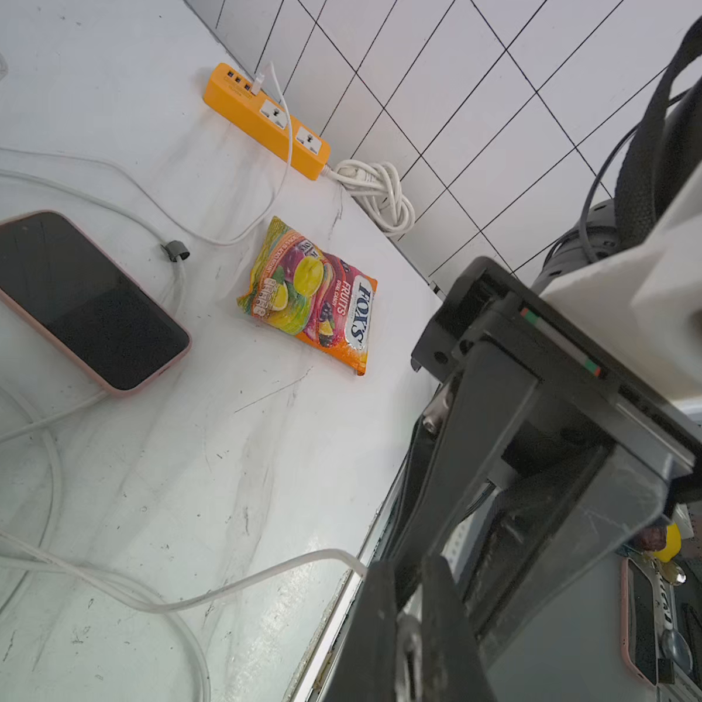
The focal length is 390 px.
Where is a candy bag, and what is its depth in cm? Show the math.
Pixel: (310, 293)
Edges: (255, 261), (369, 324)
Size in pixels = sqrt((369 - 255)^2 + (324 - 261)^2) = 130 px
True size ≈ 14.2 cm
Depth = focal length * true size / size in pixels = 390 * 14.2 / 130 = 42.6 cm
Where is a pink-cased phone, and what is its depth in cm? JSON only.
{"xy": [114, 391], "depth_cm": 29.5}
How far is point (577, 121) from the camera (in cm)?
48.3
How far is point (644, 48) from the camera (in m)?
0.422
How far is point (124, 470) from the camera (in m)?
0.284
